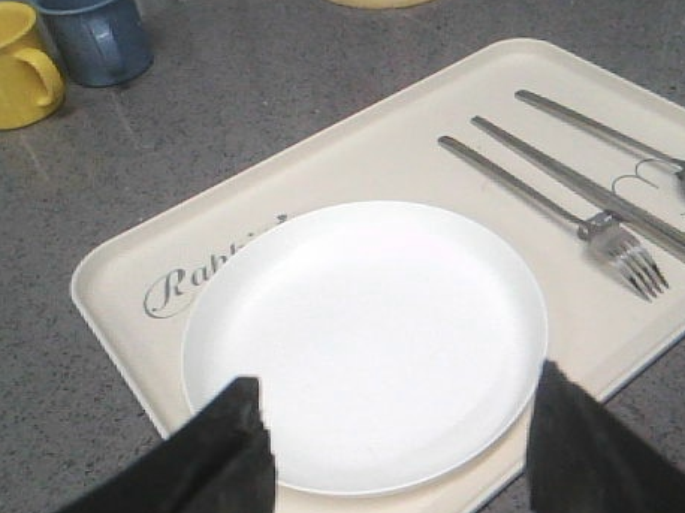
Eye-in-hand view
Not the length, the width: how wide is the round white plate in meters? Leave out the unit.
0.178
